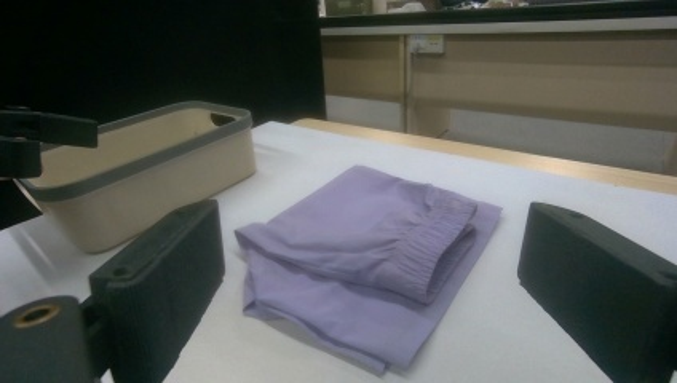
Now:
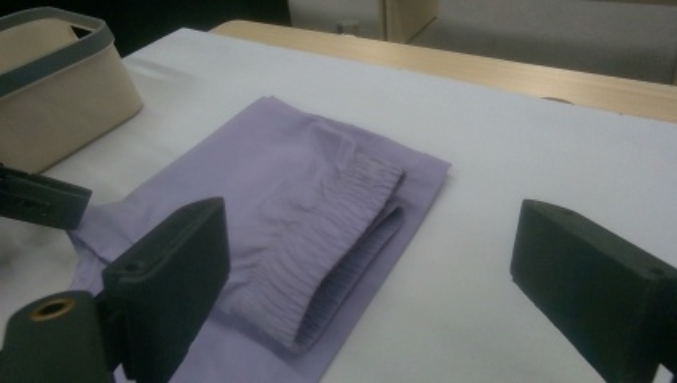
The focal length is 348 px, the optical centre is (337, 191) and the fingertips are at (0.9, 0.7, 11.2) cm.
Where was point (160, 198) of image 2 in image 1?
[298, 221]
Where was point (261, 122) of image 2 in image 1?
[359, 179]
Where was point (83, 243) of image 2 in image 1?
[253, 244]
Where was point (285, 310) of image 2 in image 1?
[418, 271]
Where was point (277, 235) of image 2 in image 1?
[403, 233]
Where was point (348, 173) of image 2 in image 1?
[437, 207]
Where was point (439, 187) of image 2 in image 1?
[496, 222]
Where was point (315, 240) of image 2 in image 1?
[429, 237]
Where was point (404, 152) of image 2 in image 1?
[468, 201]
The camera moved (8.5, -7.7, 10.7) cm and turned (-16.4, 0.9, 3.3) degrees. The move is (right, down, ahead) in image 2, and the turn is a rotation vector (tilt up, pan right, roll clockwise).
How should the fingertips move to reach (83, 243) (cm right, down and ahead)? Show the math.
In image 1: (253, 244)
Lens distortion: small
Corrected for the turn = (253, 244) rotated by (16.4, -0.9, -3.3) degrees = (248, 149)
Shift in x = 248 − 83 = 165 px
Pixels from centre = 248 − 337 = -89 px
Depth = (focal length × move right − pixels from centre × move ahead) / shift = (348 × 8.5 − (-89) × 10.7) / 165 = (2958 − (-952.3)) / 165 = 3910.3 / 165 = 23.7 cm
Right of the camera ≈ -17.5 cm
Down from the camera ≈ 3.6 cm
Offset = (right, down, depth) − fingertips = (-17.5, 3.6, 23.7) − (0.9, 0.7, 11.2) = (-18.4, 2.9, 12.5) cm
Between the fingers? no
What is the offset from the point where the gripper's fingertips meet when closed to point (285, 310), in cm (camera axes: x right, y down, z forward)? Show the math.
In image 1: (418, 271)
Lens distortion: small
Corrected for the turn = (418, 271) rotated by (16.4, -0.9, -3.3) degrees = (412, 165)
Shift in y = 165 − 310 = -145 px
Pixels from centre = 165 − 191 = -26 px
Depth = (focal length × move down − pixels from centre × move ahead) / shift = (348 × (-7.7) − (-26) × 10.7) / (-145) = (-2679.6 − (-278.2)) / (-145) = -2401.4 / (-145) = 16.6 cm
Right of the camera = (x − centre x) × depth / focal length = (285 − 337) × 16.6 / 348 = -2.5 cm
Down from the camera = (y − centre y) × depth / focal length = (310 − 191) × 16.6 / 348 = 5.7 cm
Offset = (right, down, depth) − fingertips = (-2.5, 5.7, 16.6) − (0.9, 0.7, 11.2) = (-3.4, 5.0, 5.4) cm
Between the fingers? no
